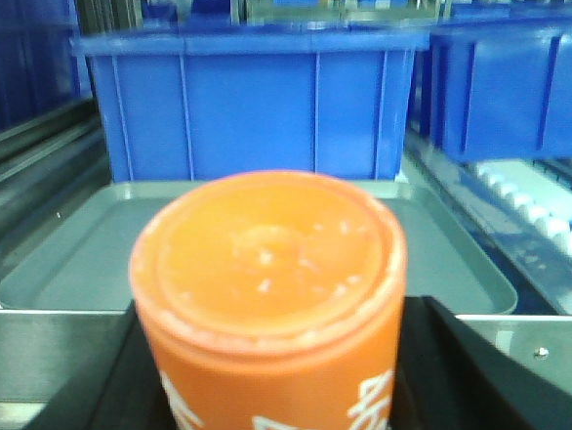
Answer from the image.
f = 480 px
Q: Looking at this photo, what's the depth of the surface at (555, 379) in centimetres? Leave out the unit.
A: 31
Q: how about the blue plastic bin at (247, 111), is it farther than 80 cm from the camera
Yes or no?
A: no
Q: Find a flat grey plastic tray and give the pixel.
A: (81, 263)
